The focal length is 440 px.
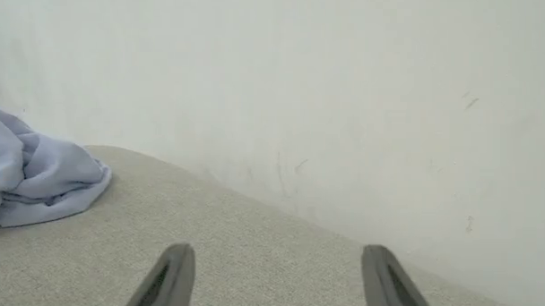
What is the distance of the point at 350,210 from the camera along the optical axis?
1.839ft

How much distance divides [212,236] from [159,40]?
16.57 inches

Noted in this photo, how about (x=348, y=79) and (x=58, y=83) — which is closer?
(x=348, y=79)

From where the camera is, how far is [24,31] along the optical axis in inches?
39.59

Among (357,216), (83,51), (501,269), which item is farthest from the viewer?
(83,51)

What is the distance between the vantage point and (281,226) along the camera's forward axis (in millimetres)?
434

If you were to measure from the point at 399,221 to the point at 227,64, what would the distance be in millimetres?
314

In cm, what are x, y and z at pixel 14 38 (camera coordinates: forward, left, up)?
(105.3, 59.5, 26.4)

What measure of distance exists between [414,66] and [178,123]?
417mm

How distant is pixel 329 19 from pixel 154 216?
285mm

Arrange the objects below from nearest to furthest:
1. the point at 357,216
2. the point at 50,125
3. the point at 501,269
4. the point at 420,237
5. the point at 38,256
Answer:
the point at 38,256
the point at 501,269
the point at 420,237
the point at 357,216
the point at 50,125

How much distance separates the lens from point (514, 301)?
0.45 meters

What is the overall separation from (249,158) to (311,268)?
1.035ft

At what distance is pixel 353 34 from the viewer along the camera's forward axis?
19.34 inches

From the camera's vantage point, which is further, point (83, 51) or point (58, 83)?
point (58, 83)

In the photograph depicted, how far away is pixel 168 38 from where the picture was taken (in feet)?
2.28

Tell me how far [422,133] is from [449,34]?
0.10 meters

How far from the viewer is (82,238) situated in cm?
37.7

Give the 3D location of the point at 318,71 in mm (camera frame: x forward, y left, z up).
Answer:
(535, -54, 96)

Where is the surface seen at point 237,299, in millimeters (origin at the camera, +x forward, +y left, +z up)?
(309, 25, -105)

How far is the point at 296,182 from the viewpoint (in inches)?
24.00

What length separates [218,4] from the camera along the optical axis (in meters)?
0.61

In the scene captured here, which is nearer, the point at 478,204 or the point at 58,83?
the point at 478,204
